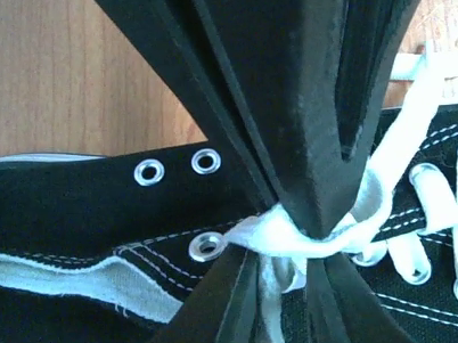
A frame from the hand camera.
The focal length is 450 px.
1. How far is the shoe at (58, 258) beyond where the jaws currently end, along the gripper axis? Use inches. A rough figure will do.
1 in along the approach axis.
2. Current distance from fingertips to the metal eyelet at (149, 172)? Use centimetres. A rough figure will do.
6 cm, roughly.
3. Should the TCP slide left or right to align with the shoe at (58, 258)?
Pretty sure it's left.
